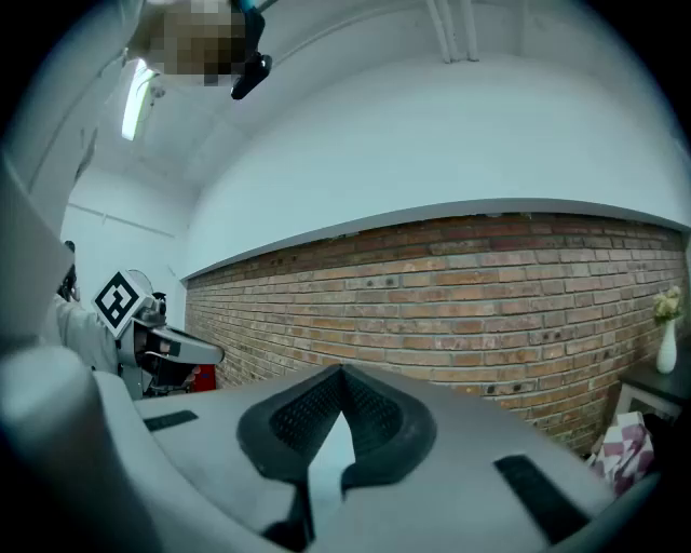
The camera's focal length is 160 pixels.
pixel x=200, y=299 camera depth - 1.582 meters
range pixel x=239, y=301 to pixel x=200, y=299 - 1.044 meters
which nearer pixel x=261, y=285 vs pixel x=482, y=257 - Pixel x=482, y=257
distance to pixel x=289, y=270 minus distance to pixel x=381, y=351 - 0.294 meters
